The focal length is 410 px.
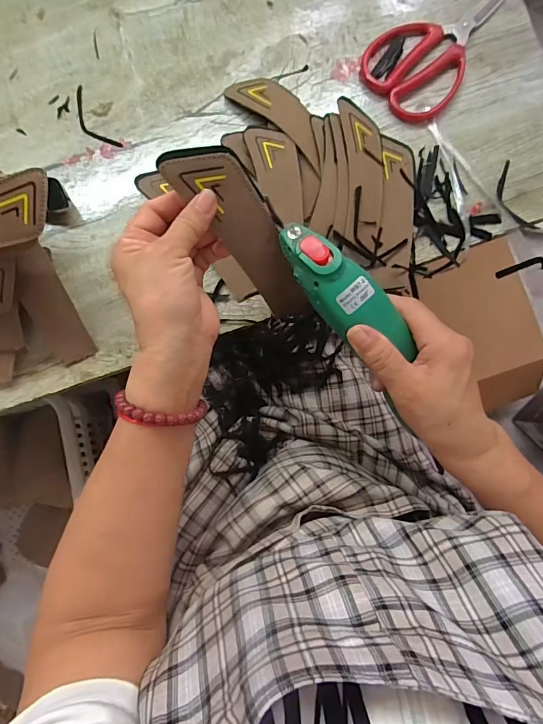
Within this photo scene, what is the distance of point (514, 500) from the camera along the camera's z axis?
28.6cm

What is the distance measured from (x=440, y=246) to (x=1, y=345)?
1.408 ft

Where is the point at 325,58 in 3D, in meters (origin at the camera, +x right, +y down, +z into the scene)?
(0.056, -0.320, 0.432)

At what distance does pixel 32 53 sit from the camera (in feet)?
1.376

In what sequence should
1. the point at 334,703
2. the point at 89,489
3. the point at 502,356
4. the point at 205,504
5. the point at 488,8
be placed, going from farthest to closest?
the point at 502,356 > the point at 488,8 > the point at 205,504 > the point at 89,489 > the point at 334,703

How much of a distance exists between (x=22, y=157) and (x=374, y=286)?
0.376 meters

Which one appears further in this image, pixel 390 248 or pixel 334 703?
pixel 390 248

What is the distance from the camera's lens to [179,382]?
0.886 feet

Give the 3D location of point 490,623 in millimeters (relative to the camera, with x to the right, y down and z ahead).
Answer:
(106, 127, 203)

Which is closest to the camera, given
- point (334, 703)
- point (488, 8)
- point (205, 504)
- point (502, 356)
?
point (334, 703)

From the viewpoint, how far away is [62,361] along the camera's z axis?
1.280 ft

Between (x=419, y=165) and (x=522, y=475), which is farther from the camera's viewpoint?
(x=419, y=165)

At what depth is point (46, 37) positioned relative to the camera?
0.422 m

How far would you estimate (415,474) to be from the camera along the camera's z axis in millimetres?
427

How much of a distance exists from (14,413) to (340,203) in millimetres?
584

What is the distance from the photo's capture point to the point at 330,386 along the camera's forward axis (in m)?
0.417

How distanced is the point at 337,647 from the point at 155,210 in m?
0.275

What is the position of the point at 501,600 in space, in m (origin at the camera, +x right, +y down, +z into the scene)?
(0.113, 0.117, 0.205)

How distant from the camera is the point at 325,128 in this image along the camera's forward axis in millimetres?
403

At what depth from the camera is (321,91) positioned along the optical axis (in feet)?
1.402

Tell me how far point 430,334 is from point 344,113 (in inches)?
9.87

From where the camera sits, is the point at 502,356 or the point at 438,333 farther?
the point at 502,356

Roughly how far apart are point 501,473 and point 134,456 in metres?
0.247
